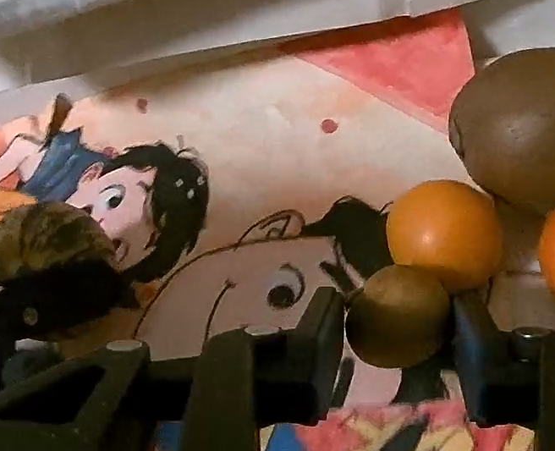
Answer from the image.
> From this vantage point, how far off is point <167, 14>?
23.8 cm
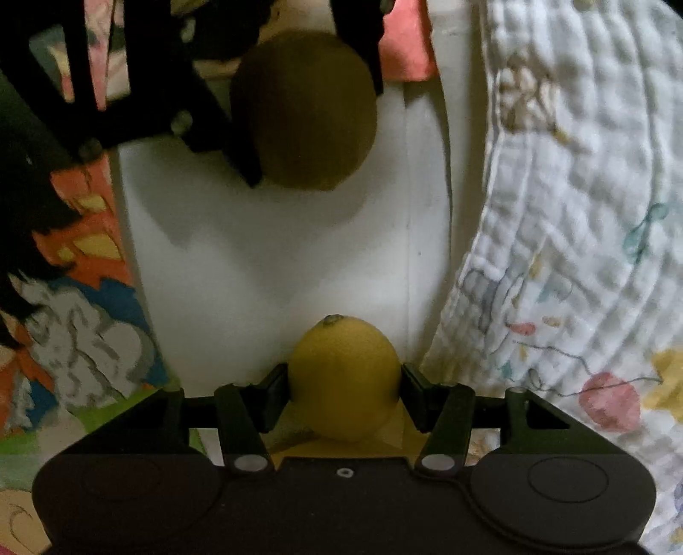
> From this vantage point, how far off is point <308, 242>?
13.4 cm
